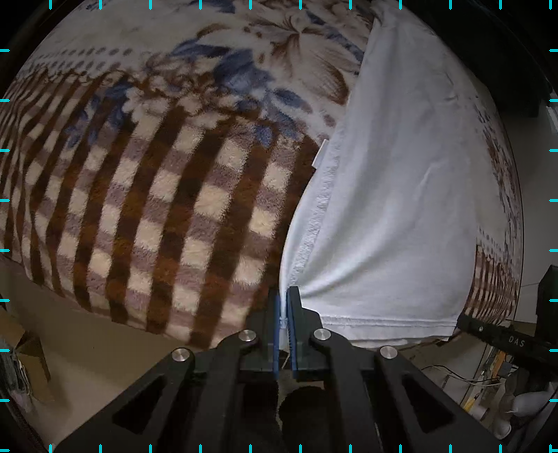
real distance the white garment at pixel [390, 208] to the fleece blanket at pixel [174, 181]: 6 in
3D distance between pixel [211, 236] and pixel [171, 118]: 3 in
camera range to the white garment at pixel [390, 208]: 5 in
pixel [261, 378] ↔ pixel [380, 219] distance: 5 in
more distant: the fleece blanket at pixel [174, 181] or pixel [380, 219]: pixel [380, 219]
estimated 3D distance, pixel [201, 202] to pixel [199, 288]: 2 in
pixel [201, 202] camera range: 4 in
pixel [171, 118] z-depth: 4 in
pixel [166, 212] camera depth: 4 in
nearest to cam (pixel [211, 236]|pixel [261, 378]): pixel [261, 378]
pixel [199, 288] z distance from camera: 4 in
